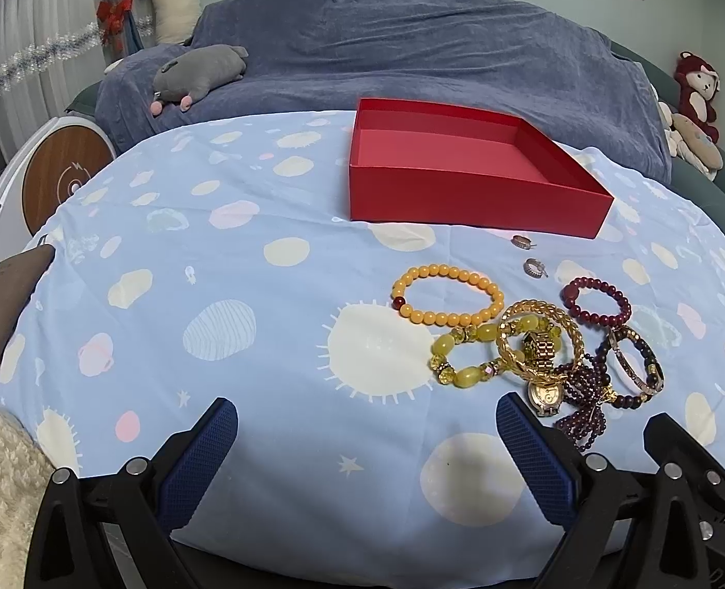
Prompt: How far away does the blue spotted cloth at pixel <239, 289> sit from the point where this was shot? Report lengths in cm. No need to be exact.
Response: approx. 20 cm

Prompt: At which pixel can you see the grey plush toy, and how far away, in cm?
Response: <198, 74>, 83 cm

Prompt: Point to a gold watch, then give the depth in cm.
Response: <541, 377>, 15 cm

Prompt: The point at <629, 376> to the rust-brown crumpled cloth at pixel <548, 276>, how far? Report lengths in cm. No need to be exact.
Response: can't see any rust-brown crumpled cloth

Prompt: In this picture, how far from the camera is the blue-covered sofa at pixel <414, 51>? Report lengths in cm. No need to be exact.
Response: approx. 98 cm

